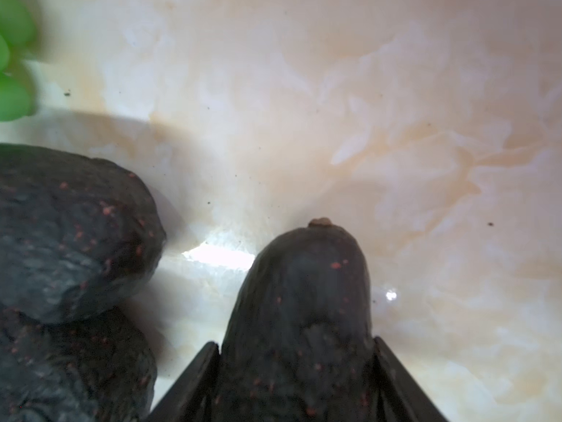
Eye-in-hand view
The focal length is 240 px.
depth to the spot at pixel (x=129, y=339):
11.9 cm
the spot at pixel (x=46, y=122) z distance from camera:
11.5 cm
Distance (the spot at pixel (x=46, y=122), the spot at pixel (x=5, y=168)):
4.3 cm
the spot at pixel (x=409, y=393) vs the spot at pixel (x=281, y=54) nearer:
The spot at pixel (x=409, y=393)
